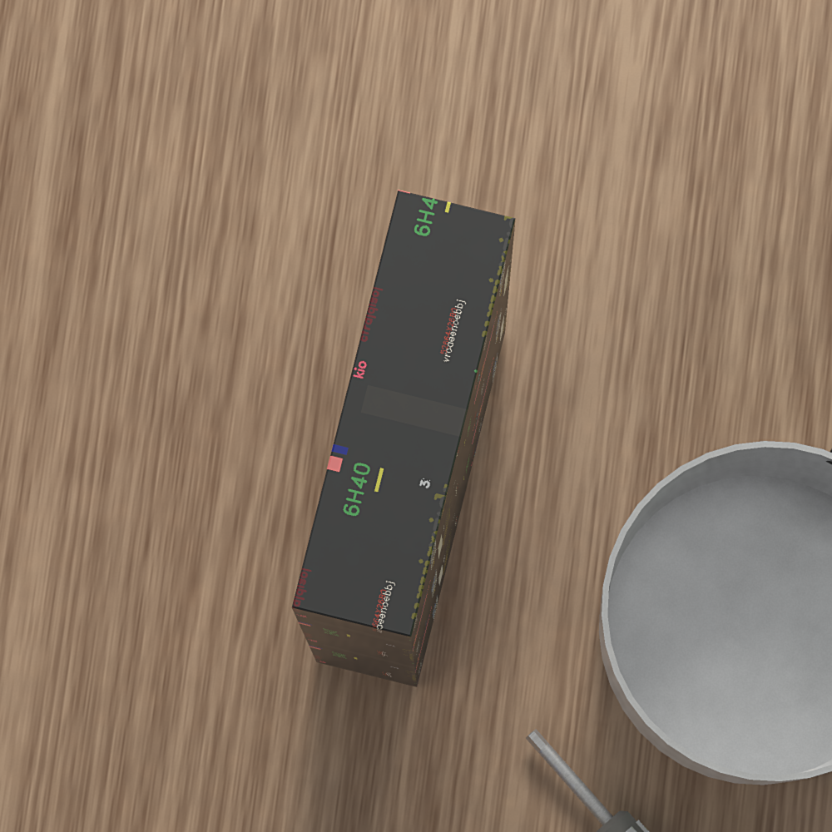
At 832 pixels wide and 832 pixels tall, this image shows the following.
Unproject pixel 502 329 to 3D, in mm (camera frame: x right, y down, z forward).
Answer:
(45, -45, 1846)

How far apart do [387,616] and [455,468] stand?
8.3cm

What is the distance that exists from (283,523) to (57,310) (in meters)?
0.166

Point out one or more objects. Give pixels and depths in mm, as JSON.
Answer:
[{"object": "box", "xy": [406, 438], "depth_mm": 1592}]

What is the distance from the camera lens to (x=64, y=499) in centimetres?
189.6

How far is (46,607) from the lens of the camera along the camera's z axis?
188.8 cm

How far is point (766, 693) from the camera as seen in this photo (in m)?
1.874

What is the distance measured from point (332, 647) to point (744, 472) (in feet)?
0.848

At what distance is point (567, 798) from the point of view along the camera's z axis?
1.871 meters

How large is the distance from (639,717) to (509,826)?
0.116 meters

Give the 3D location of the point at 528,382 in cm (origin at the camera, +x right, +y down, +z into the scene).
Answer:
(6.0, -1.8, 190.3)

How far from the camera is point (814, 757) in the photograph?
6.132 ft

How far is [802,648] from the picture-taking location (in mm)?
1877

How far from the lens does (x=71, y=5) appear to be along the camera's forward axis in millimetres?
1936

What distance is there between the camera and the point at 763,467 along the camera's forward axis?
1.862 metres
